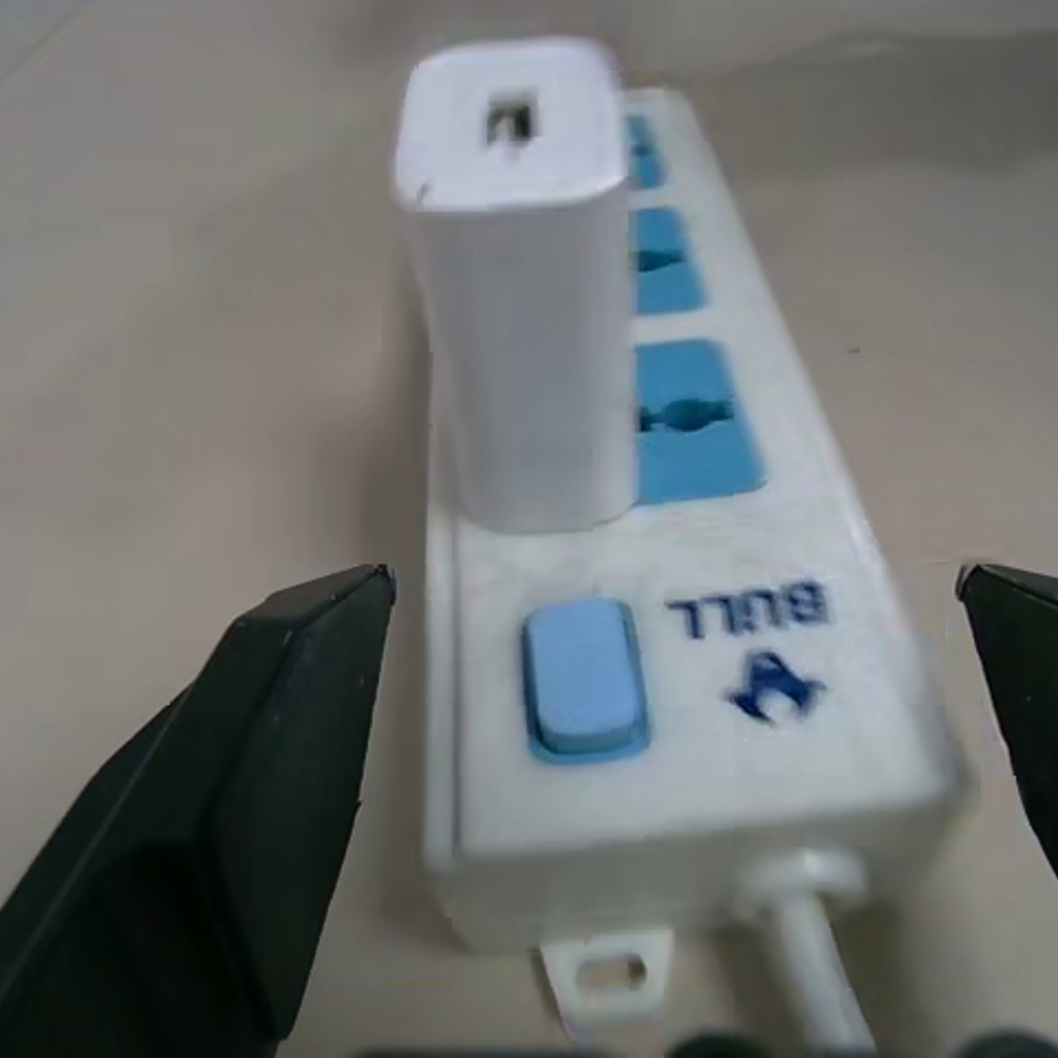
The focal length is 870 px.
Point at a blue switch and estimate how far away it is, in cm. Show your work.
Pixel: (578, 677)
Endpoints: (570, 599), (593, 758)
Span in pixels = √((593 - 570)² + (758 - 599)²) = 161 px
Actual span ≈ 1.7 cm
Depth = focal length · actual span / span in pixels = 870 · 1.7 / 161 = 9.2 cm
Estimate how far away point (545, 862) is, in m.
0.081
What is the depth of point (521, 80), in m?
0.093
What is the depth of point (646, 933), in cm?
9.6
